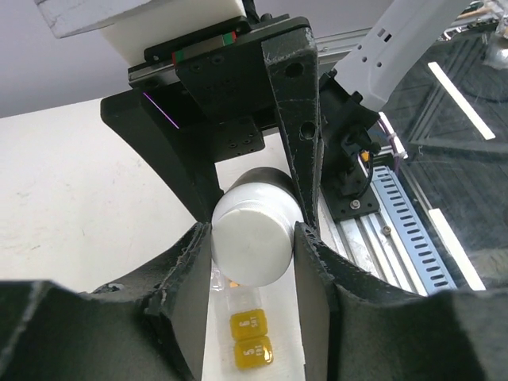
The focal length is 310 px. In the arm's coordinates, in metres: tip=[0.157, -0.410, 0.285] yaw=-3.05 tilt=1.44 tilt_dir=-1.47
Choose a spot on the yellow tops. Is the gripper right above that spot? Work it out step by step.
Yellow tops: at (250, 337)
Spot straight below the gripper: (254, 231)
Error right in the picture ≈ -0.024 m
Error up in the picture ≈ -0.016 m
Picture right, in the arm's axes = (cos(yaw), sin(yaw)) = (cos(-3.05), sin(-3.05)) = (-0.996, -0.091)
Picture up, in the arm's axes = (-sin(yaw), cos(yaw)) = (0.091, -0.996)
Move = error right × picture right + error up × picture up = -0.024 × (-0.996, -0.091) + (-0.016) × (0.091, -0.996) = (0.022, 0.018) m
New position = tip + move = (0.157, -0.410) + (0.022, 0.018) = (0.179, -0.392) m
Distance to move = √(0.022² + 0.018²) = 0.028 m
Lined up (within 0.02 m)? 0.028 ≥ 0.02, so no
